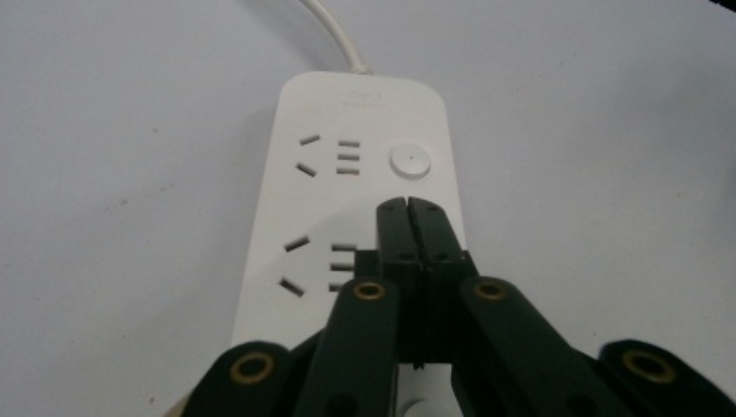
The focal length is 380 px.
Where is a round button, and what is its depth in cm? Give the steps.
Position in the image: (410, 162)
Edges: (391, 161), (429, 161)
Apparent span = 429 - 391 = 38 px
Actual span ≈ 1.4 cm
Depth = focal length * actual span / apparent span = 380 * 1.4 / 38 = 14.0 cm
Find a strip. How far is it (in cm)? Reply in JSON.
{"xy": [348, 172], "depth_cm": 13.1}
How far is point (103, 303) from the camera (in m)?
0.127
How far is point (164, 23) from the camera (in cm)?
21.1
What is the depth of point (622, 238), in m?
0.166
